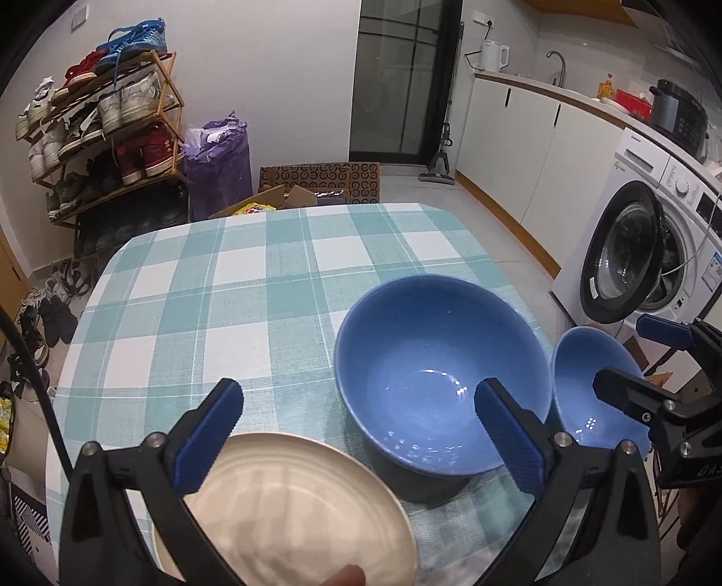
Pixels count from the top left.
**is the surface at (501, 117) more distant from the lens than the surface at (488, 158)
Options: Yes | No**
No

**Does the surface at (336, 226) lie farther from the camera than the surface at (310, 392)?
Options: Yes | No**
Yes

**How far does the camera sit from the surface at (419, 533)?
Options: 11.2 centimetres | 25.0 centimetres | 37.3 centimetres | 16.7 centimetres**
16.7 centimetres

**Is the surface at (373, 185) at a shallower depth than the surface at (292, 250)?
Options: Yes | No**
No

**Taking depth into account, what's the distance between the surface at (488, 158) and the surface at (292, 250)?
Options: 426.9 centimetres | 100.6 centimetres | 162.8 centimetres | 263.6 centimetres**
162.8 centimetres

